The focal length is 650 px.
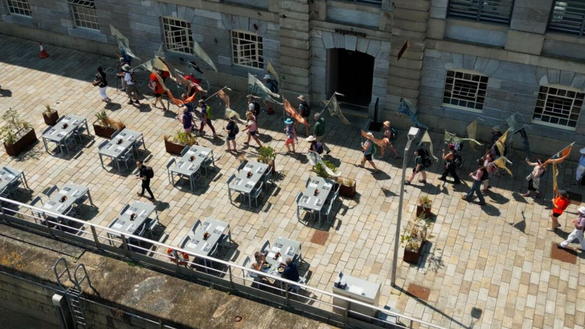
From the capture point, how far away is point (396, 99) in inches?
1014

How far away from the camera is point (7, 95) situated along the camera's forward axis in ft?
95.3

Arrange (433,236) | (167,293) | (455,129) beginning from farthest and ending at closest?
1. (455,129)
2. (433,236)
3. (167,293)

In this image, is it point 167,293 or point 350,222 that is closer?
point 167,293

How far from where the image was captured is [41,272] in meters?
19.1

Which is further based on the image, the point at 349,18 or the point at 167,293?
the point at 349,18

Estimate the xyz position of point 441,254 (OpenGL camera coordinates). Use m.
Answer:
(4.77, -2.89, -20.97)

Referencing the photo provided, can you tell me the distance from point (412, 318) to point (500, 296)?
433cm

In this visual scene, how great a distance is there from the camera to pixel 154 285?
61.0 feet

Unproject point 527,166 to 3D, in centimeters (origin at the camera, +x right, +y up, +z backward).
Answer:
(885, -6, -2448)

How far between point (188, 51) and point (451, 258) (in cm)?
1524

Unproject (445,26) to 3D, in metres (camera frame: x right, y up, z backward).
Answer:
(5.56, 5.03, -23.76)

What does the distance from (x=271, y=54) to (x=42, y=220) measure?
11271 mm

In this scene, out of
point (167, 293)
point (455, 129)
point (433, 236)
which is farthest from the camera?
point (455, 129)

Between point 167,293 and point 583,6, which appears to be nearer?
point 167,293

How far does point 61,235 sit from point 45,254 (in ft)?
5.44

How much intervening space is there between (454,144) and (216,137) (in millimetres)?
9389

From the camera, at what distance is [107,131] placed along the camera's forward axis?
85.9ft

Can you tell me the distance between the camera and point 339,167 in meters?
24.7

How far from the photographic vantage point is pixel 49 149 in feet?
84.8

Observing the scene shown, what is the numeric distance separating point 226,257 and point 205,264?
3.40ft

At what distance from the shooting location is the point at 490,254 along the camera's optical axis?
68.7 ft

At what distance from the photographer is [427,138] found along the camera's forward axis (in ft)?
73.8
